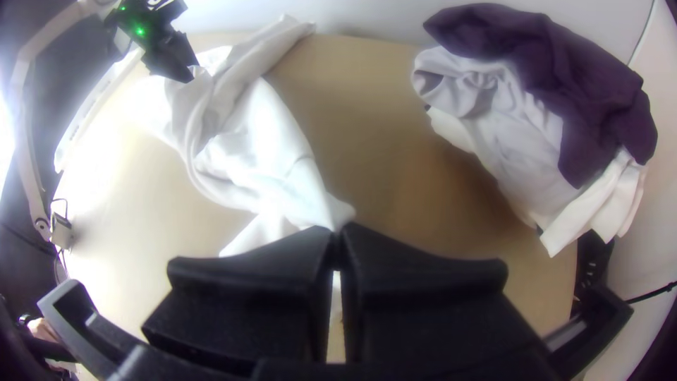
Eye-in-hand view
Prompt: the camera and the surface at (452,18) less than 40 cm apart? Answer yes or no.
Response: Yes.

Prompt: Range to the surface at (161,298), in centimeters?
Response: 22.4

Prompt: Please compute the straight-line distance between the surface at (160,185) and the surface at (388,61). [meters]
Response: 0.452

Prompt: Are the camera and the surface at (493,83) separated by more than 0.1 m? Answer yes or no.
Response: Yes.

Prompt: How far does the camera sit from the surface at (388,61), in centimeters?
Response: 41.1

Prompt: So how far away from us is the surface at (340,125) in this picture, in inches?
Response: 13.5

